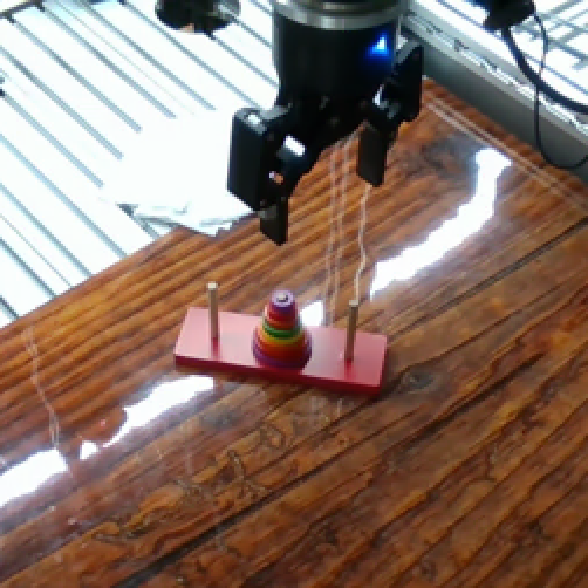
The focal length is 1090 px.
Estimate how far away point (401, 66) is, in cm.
69.5
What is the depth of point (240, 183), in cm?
67.4
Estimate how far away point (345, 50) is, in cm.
60.8
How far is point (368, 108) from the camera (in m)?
0.677
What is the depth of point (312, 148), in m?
0.668
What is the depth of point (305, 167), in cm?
67.5
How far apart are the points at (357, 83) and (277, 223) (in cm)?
11.4
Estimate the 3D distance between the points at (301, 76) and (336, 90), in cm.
2.2
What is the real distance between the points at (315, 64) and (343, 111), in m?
0.061
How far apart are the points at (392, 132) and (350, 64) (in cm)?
11.3
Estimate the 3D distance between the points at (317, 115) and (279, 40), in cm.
5.3
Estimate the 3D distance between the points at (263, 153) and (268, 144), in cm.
0.6
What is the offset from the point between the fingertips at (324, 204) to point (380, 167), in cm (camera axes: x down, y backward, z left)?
-2.6, 0.0, -3.9
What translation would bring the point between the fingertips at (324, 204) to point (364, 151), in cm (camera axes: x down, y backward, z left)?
-3.8, -0.5, -2.8
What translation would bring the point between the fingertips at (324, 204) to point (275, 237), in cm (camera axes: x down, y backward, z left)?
2.7, 2.5, 3.3
